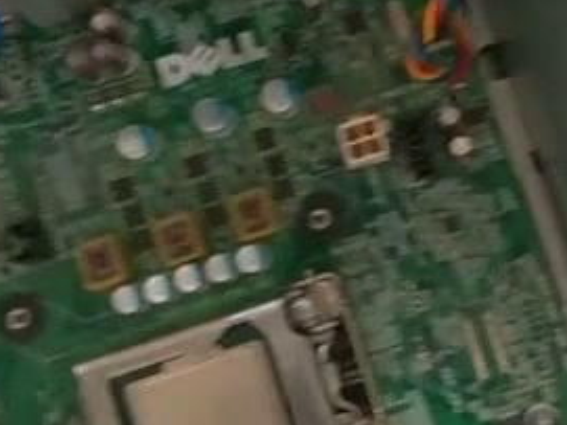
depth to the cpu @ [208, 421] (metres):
0.200
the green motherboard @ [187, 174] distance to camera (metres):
0.209
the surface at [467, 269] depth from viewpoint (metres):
0.204
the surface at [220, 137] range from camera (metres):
0.210
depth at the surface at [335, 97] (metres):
0.208
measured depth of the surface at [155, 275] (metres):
0.208
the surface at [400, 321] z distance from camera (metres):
0.205
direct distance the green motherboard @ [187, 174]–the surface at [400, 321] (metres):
0.064
